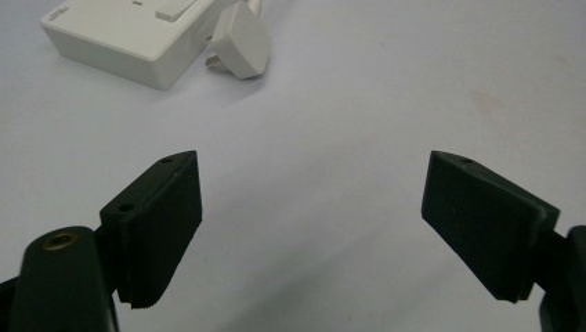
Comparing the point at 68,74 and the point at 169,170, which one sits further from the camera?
the point at 68,74

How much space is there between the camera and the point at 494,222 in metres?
0.07

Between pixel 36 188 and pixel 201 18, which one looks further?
pixel 201 18

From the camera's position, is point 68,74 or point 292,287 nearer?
point 292,287

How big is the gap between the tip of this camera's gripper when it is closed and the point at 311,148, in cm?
6.1

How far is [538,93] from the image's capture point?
0.664ft

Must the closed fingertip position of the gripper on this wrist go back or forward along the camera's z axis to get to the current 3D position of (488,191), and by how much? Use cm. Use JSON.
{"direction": "back", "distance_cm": 3.5}

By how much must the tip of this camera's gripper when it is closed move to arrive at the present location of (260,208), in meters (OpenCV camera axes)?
(-0.026, 0.019, 0.040)

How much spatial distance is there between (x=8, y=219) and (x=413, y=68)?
249 mm

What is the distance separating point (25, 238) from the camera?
0.14 meters

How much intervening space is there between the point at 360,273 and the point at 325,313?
0.02 meters

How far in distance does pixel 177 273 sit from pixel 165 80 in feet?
0.38

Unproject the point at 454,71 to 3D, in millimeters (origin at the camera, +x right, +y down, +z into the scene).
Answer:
(112, -66, 208)

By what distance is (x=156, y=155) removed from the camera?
0.17m

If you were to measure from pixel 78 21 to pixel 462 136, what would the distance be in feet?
0.81

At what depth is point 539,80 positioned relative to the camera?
0.685ft

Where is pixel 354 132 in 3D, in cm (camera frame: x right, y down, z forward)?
(3.6, -2.0, 17.8)

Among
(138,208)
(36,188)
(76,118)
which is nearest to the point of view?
(138,208)

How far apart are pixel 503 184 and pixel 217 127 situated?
143 millimetres

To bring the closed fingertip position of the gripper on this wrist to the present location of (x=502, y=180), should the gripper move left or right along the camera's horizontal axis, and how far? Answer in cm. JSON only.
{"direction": "right", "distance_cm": 4.5}

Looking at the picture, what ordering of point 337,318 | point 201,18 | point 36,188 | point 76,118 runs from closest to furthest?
point 337,318 < point 36,188 < point 76,118 < point 201,18

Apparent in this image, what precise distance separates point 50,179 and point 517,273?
200 millimetres

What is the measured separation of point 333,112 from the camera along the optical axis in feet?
0.60

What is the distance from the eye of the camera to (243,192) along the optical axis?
6.13 inches

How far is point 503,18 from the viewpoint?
246mm

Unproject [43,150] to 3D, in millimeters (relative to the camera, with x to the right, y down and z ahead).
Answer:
(-138, -9, 165)

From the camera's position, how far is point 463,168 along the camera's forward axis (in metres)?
0.08
